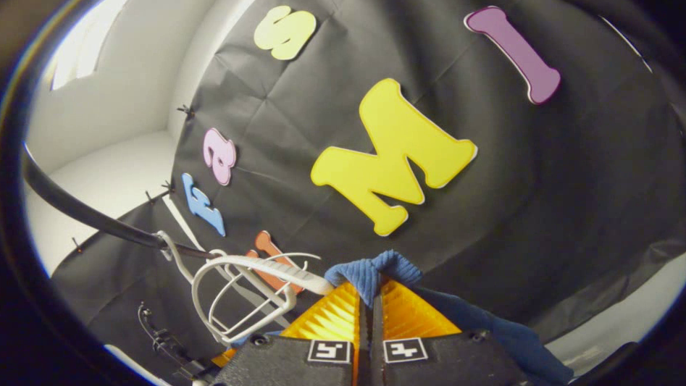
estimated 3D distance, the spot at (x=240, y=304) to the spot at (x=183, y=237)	471 mm
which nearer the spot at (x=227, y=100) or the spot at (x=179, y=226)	The spot at (x=227, y=100)
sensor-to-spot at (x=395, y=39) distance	421 mm
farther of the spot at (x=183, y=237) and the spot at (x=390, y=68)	The spot at (x=183, y=237)
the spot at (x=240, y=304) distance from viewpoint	936 mm
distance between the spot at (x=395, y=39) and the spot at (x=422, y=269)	664 mm
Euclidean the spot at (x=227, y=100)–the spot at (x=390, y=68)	616 mm
